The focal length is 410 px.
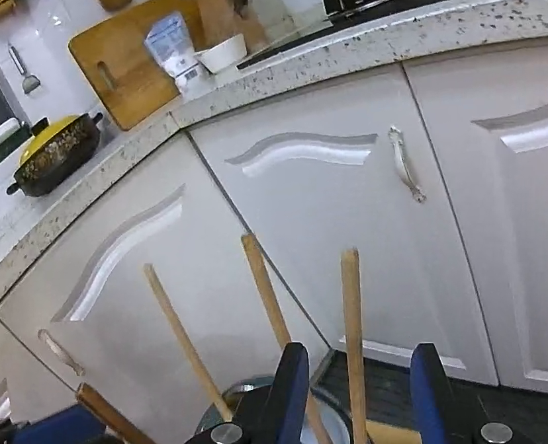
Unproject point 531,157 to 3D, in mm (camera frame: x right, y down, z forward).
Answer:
(273, -76, 373)

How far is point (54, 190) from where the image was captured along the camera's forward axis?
2.890 ft

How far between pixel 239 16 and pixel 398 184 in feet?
2.205

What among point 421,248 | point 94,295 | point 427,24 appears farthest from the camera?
point 94,295

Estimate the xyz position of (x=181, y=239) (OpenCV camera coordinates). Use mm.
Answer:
(-174, 31, 747)

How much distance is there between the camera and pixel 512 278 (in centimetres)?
49.7

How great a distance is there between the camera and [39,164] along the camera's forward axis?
834 millimetres

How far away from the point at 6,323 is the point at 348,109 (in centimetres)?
59.2

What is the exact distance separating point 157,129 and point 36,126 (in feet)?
1.518

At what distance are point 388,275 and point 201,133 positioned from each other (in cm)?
41.7

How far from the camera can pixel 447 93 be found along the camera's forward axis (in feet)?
1.296

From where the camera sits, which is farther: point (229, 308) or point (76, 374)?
point (229, 308)

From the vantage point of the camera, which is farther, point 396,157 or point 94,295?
point 94,295

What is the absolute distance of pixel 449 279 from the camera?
0.582 metres

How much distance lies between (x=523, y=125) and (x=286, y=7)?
36.18 inches

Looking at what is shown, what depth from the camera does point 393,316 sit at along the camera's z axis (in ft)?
2.464

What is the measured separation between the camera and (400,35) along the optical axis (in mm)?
360

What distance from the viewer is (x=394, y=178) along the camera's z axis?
0.520 m

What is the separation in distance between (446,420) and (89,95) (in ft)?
4.108

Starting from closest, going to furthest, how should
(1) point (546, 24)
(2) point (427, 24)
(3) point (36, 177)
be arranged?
(1) point (546, 24)
(2) point (427, 24)
(3) point (36, 177)

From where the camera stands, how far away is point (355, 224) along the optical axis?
63.4cm

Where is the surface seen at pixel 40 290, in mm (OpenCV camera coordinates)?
(-377, 98, 566)

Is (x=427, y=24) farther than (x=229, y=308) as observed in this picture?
No
